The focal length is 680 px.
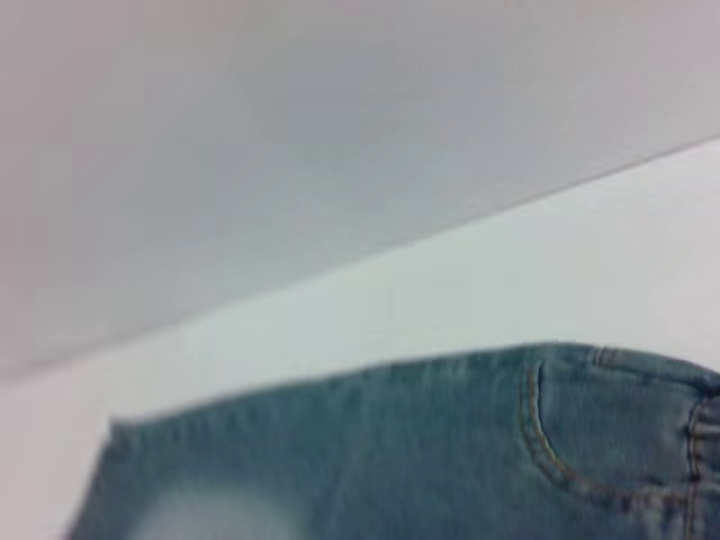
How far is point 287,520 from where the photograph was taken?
41.1cm

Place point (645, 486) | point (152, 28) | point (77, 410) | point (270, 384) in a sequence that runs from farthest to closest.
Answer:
1. point (77, 410)
2. point (270, 384)
3. point (152, 28)
4. point (645, 486)

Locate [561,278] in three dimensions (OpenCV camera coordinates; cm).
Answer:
(11.4, 0.4, 40.2)

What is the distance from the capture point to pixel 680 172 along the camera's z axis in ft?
1.312

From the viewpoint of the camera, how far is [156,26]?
1.229ft

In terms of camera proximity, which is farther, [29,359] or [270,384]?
[29,359]

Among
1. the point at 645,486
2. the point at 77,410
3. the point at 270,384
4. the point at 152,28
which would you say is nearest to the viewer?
the point at 645,486

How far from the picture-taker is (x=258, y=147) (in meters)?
0.437

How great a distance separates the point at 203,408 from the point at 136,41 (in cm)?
27.3

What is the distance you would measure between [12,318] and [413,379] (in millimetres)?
445

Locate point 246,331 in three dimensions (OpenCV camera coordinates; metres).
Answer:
(-0.100, 0.049, 0.561)

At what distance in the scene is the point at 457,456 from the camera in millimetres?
363

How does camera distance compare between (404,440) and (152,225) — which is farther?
(152,225)

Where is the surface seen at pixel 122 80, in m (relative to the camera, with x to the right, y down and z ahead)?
(-0.147, -0.114, 0.410)

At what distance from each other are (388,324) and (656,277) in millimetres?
174

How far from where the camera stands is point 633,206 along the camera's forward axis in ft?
1.326

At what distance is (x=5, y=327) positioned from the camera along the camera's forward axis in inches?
26.62

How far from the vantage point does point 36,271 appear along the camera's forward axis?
0.596 m

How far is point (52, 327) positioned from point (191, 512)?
11.68 inches

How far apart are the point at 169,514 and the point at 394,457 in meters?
0.189

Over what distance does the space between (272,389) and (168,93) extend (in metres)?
0.213

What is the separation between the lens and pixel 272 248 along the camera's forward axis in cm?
52.6

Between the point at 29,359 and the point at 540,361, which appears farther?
the point at 29,359
